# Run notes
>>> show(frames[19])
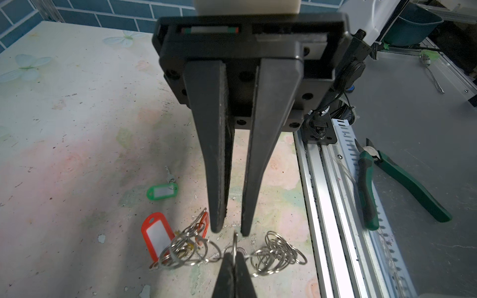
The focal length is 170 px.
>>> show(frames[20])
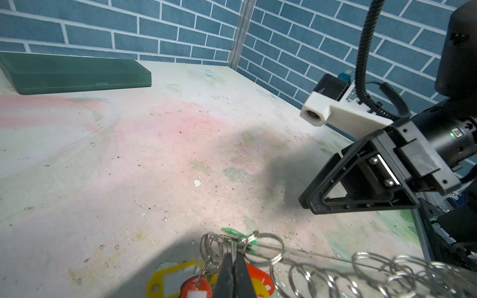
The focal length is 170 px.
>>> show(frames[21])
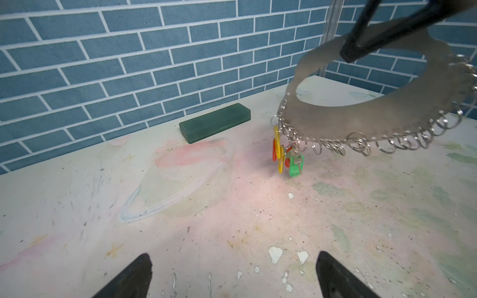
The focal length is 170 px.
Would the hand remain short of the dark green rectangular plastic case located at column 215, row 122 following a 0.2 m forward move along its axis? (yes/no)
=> Yes.
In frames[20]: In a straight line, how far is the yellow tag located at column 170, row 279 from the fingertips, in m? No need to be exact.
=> ~0.07 m.
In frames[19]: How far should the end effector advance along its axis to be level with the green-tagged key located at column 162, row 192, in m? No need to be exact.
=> ~0.16 m.
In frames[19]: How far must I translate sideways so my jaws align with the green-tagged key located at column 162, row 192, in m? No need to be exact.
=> 0.11 m left.
